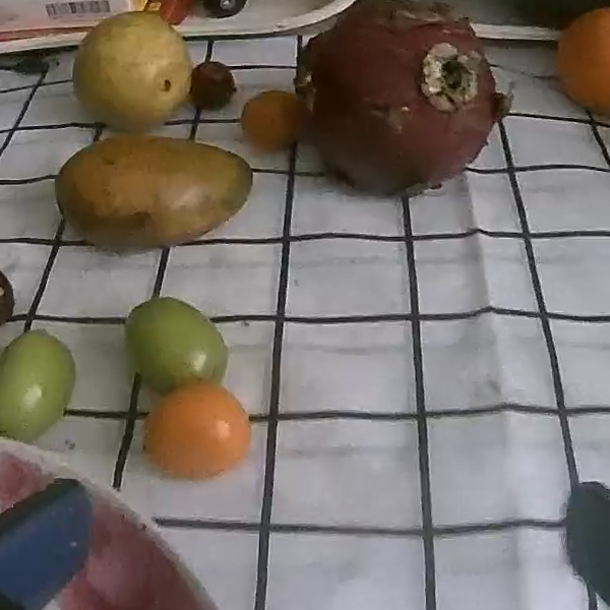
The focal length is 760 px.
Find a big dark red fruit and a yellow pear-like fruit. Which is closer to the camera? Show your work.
Big dark red fruit: pixel (399, 96), depth ≈ 25.7 cm
Yellow pear-like fruit: pixel (129, 68), depth ≈ 29.9 cm
Compare the depths: 25.7 < 29.9
Closer: big dark red fruit
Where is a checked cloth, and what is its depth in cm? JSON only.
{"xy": [440, 368], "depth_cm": 24.4}
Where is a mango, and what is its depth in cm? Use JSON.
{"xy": [150, 192], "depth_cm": 26.2}
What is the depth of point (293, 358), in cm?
24.9
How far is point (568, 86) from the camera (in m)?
0.328
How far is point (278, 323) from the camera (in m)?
0.258
